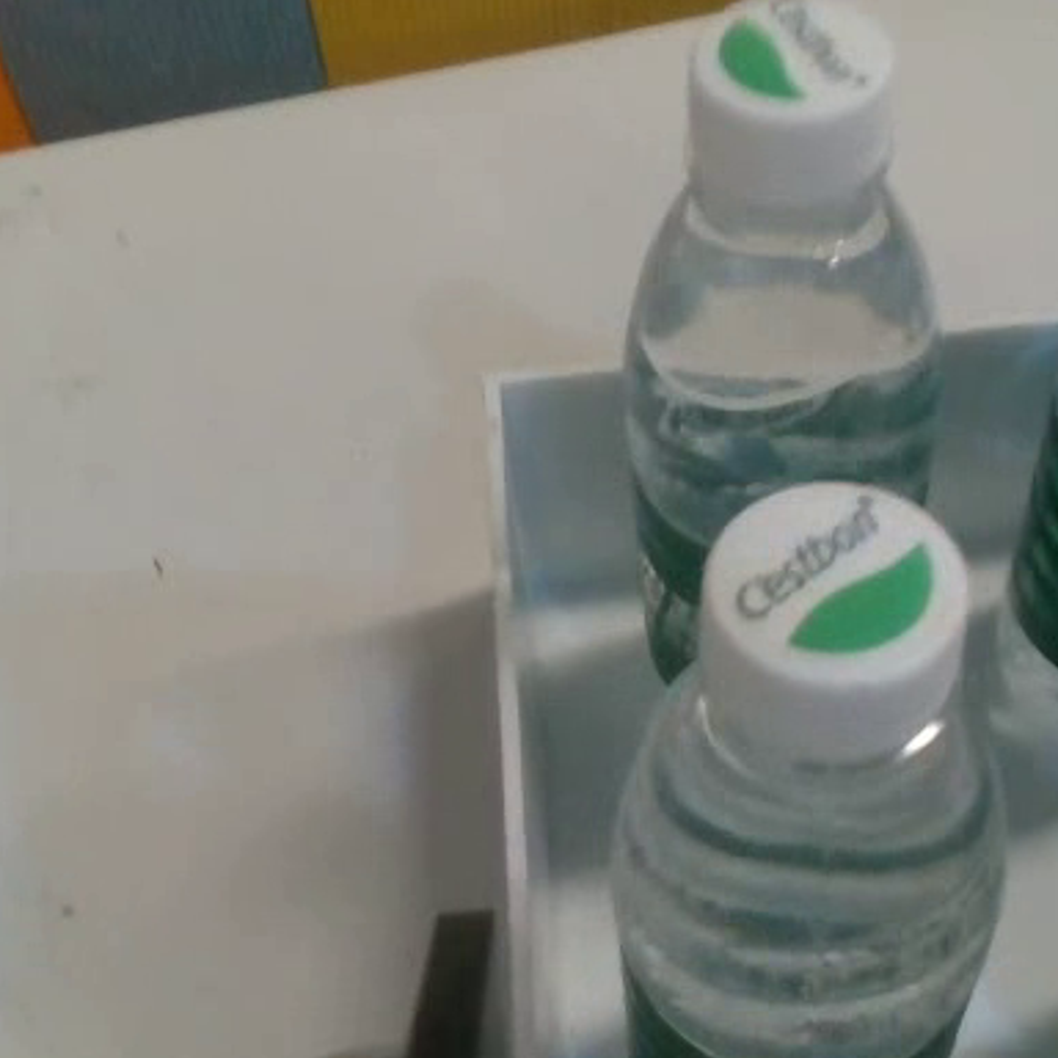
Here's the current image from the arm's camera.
Input: What width must the gripper clear to close on the white Cestbon cap near <833, 588>? A rough figure will do.
Output: about 0.03 metres
Input: What's the distance to the white Cestbon cap near <833, 588> from the camera position? A rough figure will do.
Output: about 0.20 metres
